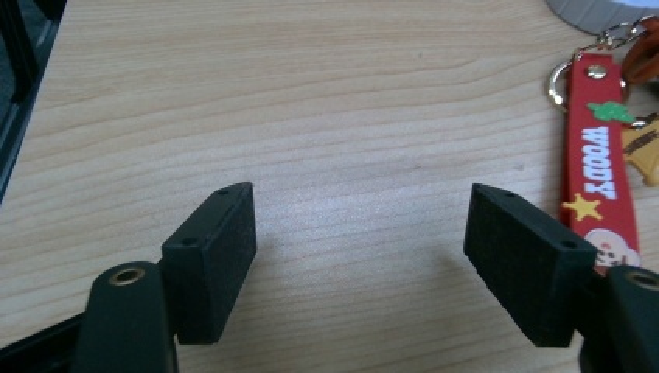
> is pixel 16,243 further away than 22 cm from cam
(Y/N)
N.
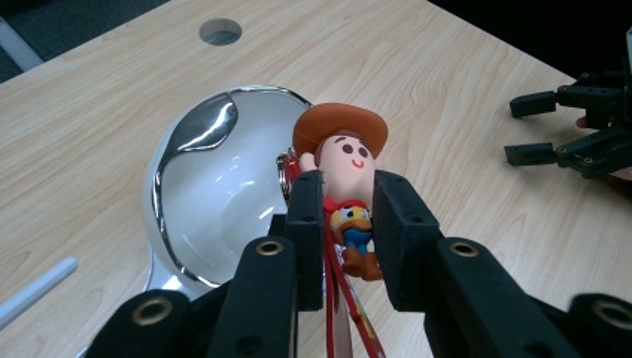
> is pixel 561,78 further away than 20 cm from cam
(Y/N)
Y.
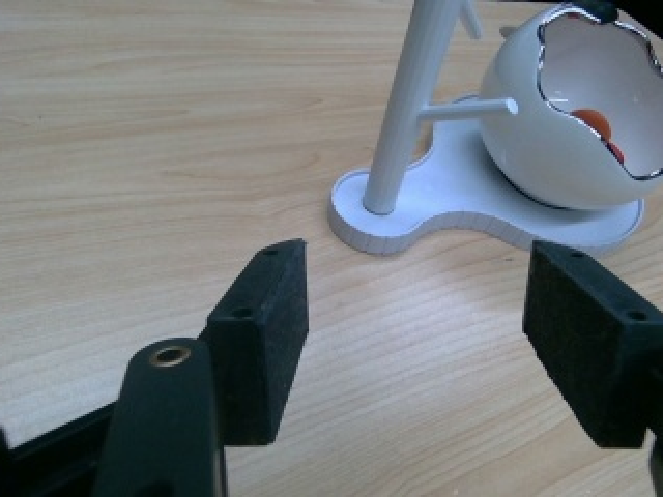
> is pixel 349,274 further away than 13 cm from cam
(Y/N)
Y.
